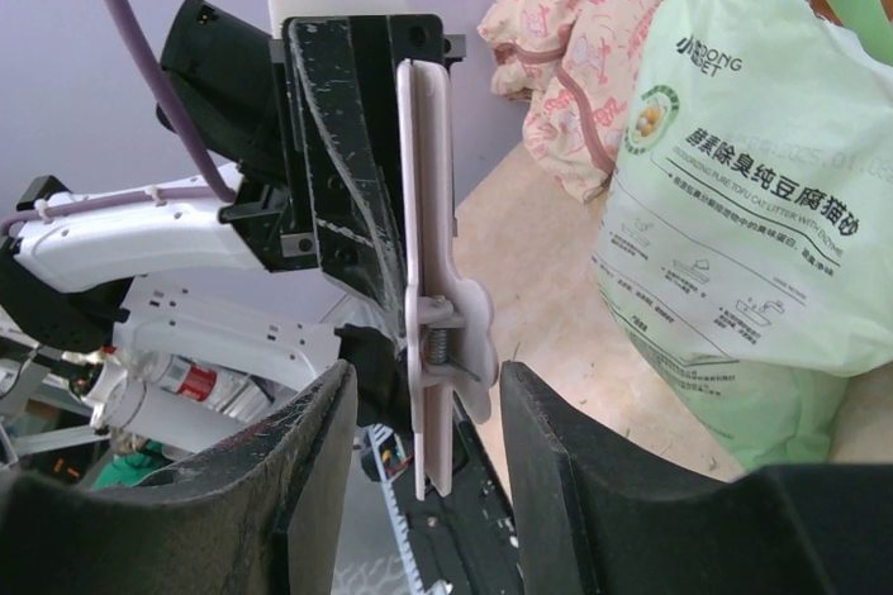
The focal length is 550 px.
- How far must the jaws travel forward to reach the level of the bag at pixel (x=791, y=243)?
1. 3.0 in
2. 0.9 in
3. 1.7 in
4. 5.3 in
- 4
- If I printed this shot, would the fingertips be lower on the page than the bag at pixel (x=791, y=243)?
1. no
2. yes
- 2
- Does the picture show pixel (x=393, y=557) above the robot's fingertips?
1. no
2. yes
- 1
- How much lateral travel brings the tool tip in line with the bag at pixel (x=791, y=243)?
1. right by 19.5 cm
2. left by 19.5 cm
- 1
